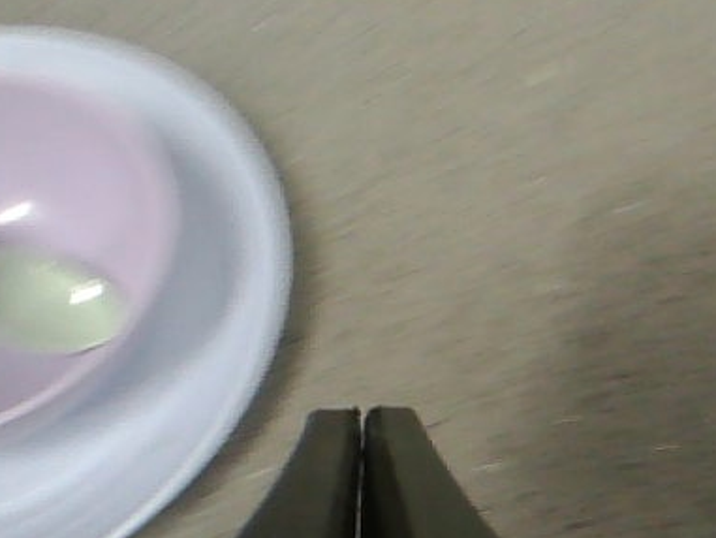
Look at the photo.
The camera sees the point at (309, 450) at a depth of 103 mm.
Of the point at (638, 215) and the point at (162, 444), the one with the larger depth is the point at (638, 215).
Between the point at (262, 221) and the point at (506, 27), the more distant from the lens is the point at (506, 27).
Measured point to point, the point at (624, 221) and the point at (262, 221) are 148 mm apart.
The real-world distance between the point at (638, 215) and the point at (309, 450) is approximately 299 mm.
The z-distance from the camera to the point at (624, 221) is 372 mm.
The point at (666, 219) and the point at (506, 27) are 123 mm apart.
